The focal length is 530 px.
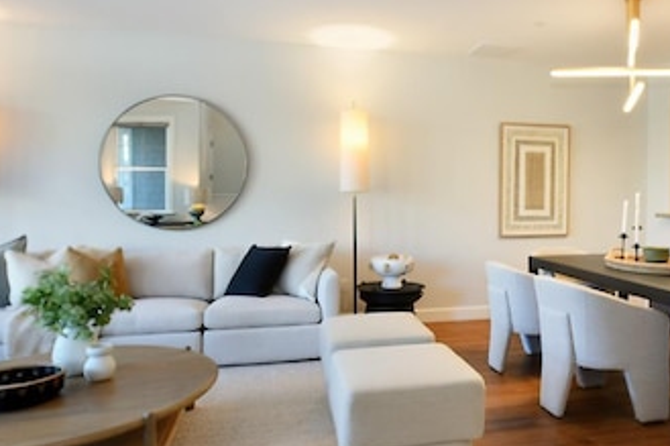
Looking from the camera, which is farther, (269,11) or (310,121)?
(310,121)

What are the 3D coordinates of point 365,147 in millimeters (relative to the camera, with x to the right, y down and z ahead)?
(305, -663, 4670)

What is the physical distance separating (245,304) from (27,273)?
1.37m

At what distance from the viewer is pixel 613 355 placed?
251 cm

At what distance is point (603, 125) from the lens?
17.4 feet

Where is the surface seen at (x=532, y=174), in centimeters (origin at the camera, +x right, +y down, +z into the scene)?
(207, -51, 525)

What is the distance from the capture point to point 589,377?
3.20 m

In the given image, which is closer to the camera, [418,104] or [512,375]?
[512,375]

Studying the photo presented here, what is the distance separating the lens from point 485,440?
2.55 meters

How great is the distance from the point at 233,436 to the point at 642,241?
457cm

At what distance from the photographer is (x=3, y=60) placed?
4844mm

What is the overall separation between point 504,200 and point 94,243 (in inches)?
145

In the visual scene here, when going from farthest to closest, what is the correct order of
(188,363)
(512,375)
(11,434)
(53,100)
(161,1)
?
(53,100) → (161,1) → (512,375) → (188,363) → (11,434)

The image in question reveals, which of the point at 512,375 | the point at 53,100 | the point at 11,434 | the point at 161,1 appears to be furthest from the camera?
the point at 53,100

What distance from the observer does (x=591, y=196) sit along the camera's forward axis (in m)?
5.34

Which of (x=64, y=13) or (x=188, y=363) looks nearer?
(x=188, y=363)

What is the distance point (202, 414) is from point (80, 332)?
765 millimetres

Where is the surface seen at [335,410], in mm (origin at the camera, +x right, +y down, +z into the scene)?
(25, 779, 2302)

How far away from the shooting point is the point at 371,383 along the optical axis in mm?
2112

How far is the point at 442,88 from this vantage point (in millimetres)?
5108

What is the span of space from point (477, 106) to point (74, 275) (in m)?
3.66

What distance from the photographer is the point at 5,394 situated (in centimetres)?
242

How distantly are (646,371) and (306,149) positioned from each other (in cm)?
341
